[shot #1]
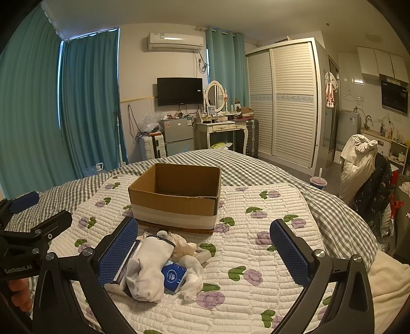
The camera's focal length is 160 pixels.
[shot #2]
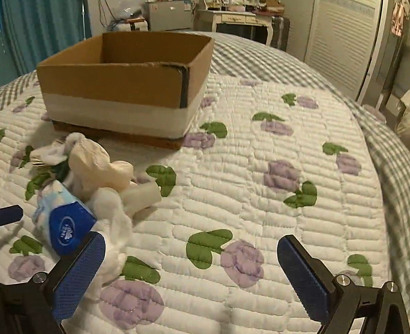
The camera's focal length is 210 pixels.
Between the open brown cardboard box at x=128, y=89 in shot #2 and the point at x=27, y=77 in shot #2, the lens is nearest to the open brown cardboard box at x=128, y=89 in shot #2.
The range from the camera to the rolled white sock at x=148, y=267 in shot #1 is 0.212 m.
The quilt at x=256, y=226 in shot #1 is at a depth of 0.376 m.
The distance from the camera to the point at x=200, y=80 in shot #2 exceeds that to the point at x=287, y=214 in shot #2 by 0.048 m.
